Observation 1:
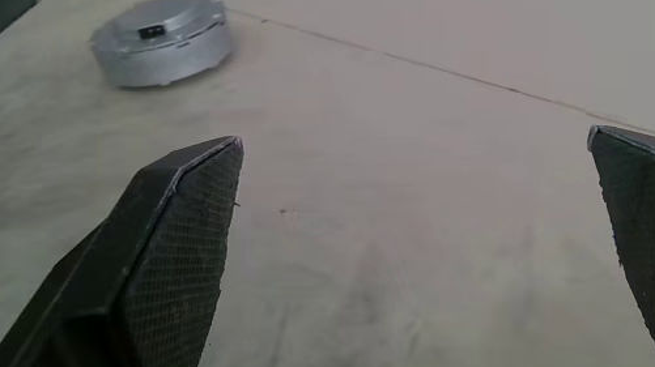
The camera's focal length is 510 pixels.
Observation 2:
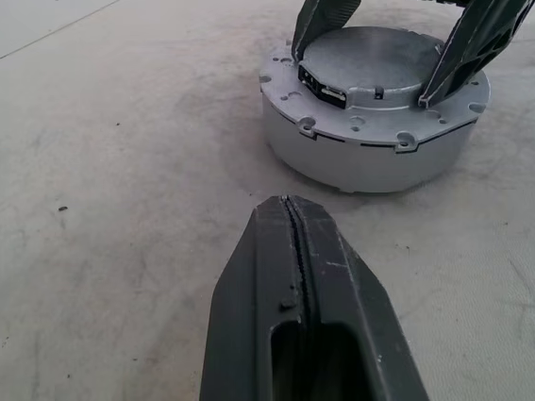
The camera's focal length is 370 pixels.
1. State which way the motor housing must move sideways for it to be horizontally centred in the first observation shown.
Right
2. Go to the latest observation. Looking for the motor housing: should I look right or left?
Right
